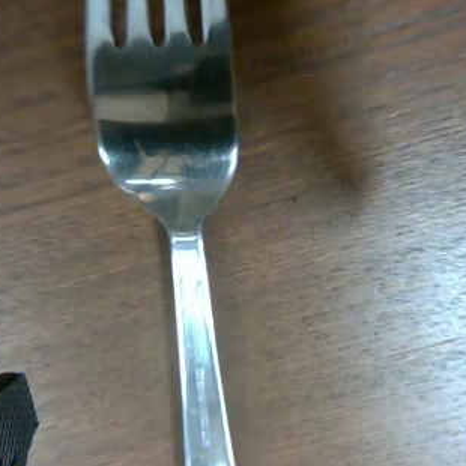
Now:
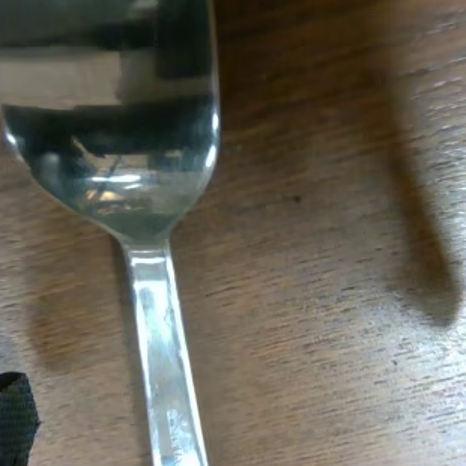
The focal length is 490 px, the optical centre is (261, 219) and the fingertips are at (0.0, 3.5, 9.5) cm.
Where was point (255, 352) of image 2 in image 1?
[264, 323]
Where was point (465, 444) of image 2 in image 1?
[441, 410]
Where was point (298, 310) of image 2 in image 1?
[297, 288]
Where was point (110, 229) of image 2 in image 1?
[160, 217]
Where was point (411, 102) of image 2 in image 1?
[374, 128]
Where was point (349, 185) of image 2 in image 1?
[333, 188]
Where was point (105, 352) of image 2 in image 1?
[149, 322]
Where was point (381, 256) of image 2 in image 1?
[360, 243]
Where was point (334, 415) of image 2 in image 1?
[329, 380]
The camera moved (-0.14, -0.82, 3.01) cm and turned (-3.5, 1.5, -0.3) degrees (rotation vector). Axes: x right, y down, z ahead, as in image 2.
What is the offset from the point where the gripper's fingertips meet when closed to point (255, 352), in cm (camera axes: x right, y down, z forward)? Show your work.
In image 1: (264, 323)
Lens distortion: small
With the camera's turn undone = (264, 323) rotated by (3.5, -1.5, 0.3) degrees = (251, 292)
Shift in y = 292 − 352 = -60 px
Pixels from centre = 292 − 219 = 73 px
Depth = (focal length × move down − pixels from centre × move ahead) ÷ shift = (490 × (-0.82) − 73 × 3.01) ÷ (-60) = (-401.8 − 219.73) ÷ (-60) = -621.53 ÷ (-60) = 10.4 cm
Right of the camera = (x − centre x) × depth ÷ focal length = (255 − 261) × 10.4 ÷ 490 = -0.1 cm
Down from the camera = (y − centre y) × depth ÷ focal length = (352 − 219) × 10.4 ÷ 490 = 2.8 cm
From the fingertips = (right, down, depth) − fingertips = (-0.1, 2.8, 10.4) − (0.0, 3.5, 9.5) = (-0.1, -0.7, 0.9) cm
If I closed now, would that point be between the fingertips? maybe
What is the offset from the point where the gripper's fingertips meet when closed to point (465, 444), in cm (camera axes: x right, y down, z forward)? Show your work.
In image 1: (441, 410)
Lens distortion: small
With the camera's turn undone = (441, 410) rotated by (3.5, -1.5, 0.3) degrees = (422, 376)
Shift in y = 376 − 444 = -68 px
Pixels from centre = 376 − 219 = 157 px
Depth = (focal length × move down − pixels from centre × move ahead) ÷ shift = (490 × (-0.82) − 157 × 3.01) ÷ (-68) = (-401.8 − 472.57) ÷ (-68) = -874.37 ÷ (-68) = 12.9 cm
Right of the camera = (x − centre x) × depth ÷ focal length = (465 − 261) × 12.9 ÷ 490 = 5.4 cm
Down from the camera = (y − centre y) × depth ÷ focal length = (444 − 219) × 12.9 ÷ 490 = 5.9 cm
From the fingertips = (right, down, depth) − fingertips = (5.4, 5.9, 12.9) − (0.0, 3.5, 9.5) = (5.4, 2.4, 3.4) cm
If I closed now, would that point be between the fingertips? no
